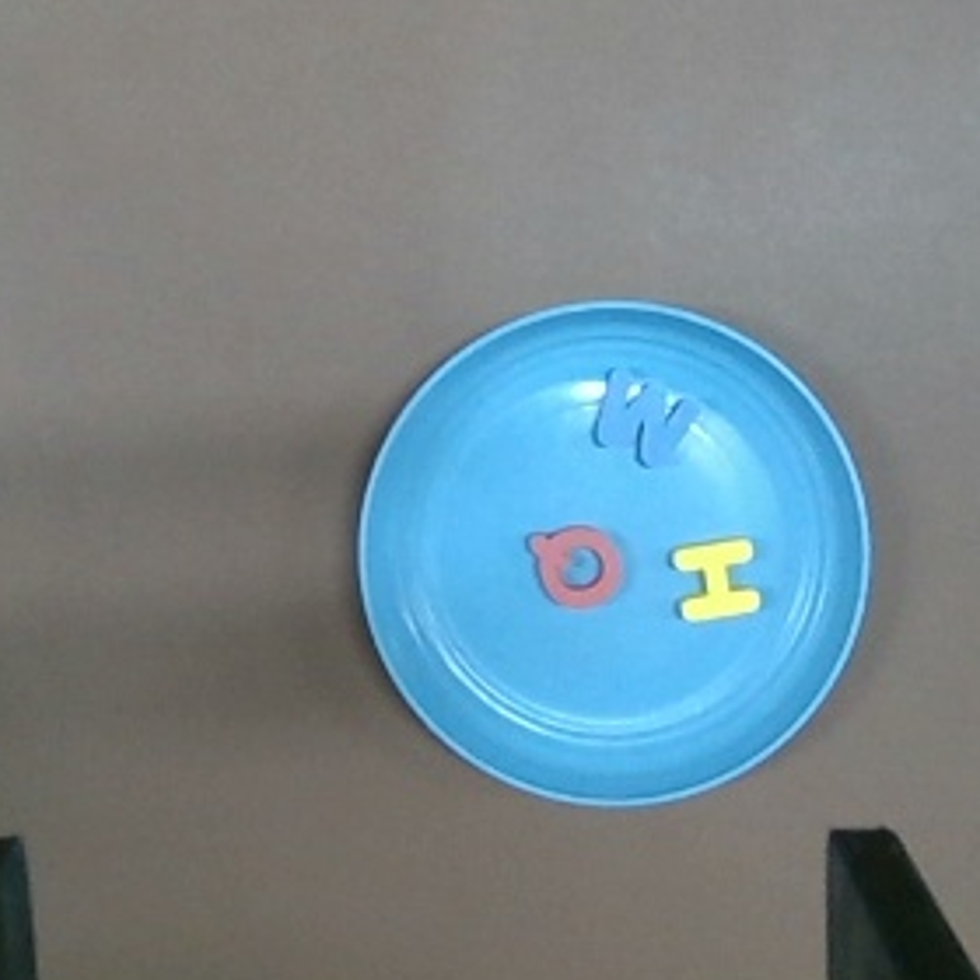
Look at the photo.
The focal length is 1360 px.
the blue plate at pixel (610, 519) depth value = 21.3 in
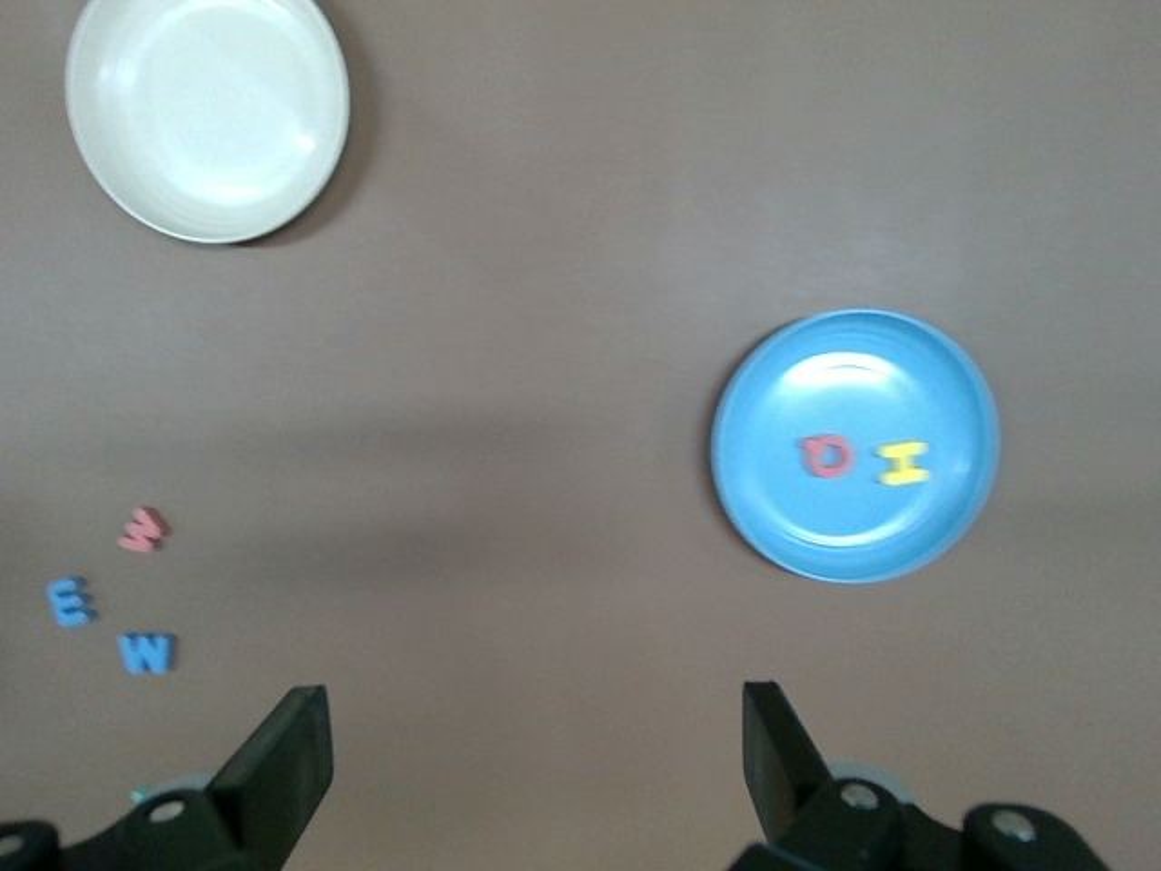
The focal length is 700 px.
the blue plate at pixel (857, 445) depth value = 20.3 in
